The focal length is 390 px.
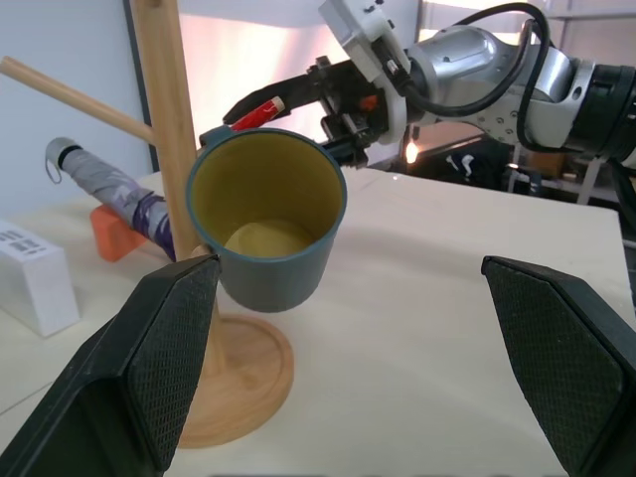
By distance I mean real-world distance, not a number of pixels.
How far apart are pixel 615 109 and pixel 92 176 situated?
0.502 meters

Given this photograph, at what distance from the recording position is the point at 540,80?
10.25 inches

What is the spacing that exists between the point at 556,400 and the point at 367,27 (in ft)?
0.641

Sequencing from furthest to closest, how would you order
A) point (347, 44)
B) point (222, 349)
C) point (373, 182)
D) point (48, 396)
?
point (373, 182) → point (222, 349) → point (347, 44) → point (48, 396)

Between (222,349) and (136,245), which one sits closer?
(222,349)

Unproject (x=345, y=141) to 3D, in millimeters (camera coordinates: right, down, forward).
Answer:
(19, -68, 270)

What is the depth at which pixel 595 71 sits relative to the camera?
261 mm

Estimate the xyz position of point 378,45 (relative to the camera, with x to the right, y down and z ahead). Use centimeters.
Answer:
(3.3, -10.9, 21.7)

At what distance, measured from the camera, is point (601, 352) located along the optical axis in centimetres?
6.2

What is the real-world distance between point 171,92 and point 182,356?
0.169 meters

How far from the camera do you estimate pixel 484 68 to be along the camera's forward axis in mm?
273

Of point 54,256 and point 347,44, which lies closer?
point 347,44

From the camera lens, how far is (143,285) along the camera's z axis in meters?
0.075

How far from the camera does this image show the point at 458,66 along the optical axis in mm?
271

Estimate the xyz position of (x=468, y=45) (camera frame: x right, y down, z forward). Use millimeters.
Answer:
(106, -137, 273)

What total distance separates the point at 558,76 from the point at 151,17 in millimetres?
253

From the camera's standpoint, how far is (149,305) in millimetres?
69

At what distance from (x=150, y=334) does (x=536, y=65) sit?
0.941 ft

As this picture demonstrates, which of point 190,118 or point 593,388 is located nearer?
point 593,388

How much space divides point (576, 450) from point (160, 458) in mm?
71

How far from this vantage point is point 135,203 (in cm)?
44.0

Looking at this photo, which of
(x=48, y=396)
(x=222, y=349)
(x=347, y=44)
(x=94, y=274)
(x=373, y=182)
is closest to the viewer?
(x=48, y=396)

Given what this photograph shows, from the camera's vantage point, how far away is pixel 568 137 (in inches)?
10.92
